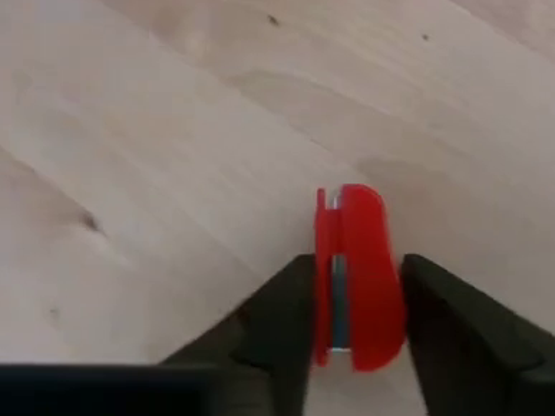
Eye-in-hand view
the point at (x=303, y=349) distance from lens = 8cm
the point at (x=386, y=188) depth (from camera) = 11cm
the point at (x=502, y=177) z distance from camera = 11cm
depth of the point at (x=370, y=85) = 11cm
the point at (x=2, y=299) camera distance = 13cm
lens-to-point at (x=455, y=116) distance = 11cm
